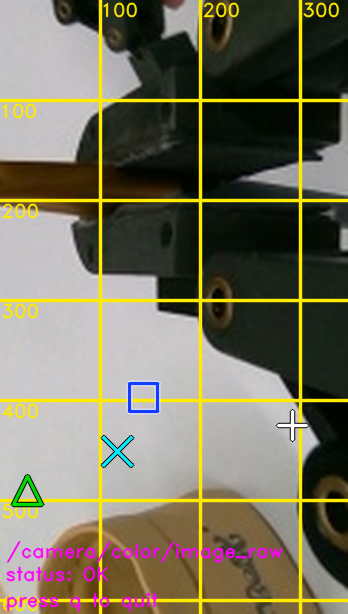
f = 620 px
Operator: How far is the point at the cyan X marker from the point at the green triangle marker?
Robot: A straight line from the point at the cyan X marker to the point at the green triangle marker would be 8.3 cm long.
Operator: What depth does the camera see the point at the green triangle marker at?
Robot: The estimated depth of the point at the green triangle marker from the camera is 37.2 cm.
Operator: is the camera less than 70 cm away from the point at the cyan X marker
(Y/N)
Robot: Y
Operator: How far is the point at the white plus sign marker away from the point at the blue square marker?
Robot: The vector from the point at the white plus sign marker to the point at the blue square marker has a length of 8.4 cm.
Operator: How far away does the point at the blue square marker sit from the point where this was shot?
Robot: In this image, the depth of the point at the blue square marker is roughly 31.3 cm.
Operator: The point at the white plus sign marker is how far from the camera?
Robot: The point at the white plus sign marker has a depth from the camera of 25.9 cm.
